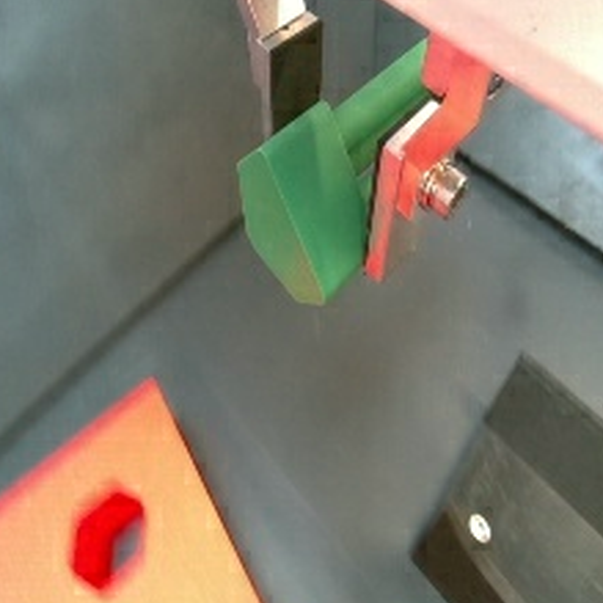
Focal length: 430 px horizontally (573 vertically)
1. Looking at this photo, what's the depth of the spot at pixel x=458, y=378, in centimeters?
28.4 cm
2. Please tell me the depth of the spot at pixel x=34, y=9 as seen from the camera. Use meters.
0.258 m
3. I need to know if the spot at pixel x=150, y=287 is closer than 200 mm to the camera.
no
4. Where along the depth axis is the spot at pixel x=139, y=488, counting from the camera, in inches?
8.2 in
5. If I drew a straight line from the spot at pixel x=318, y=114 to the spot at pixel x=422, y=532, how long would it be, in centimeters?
18.7 cm
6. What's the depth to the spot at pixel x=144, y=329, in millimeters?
304 mm
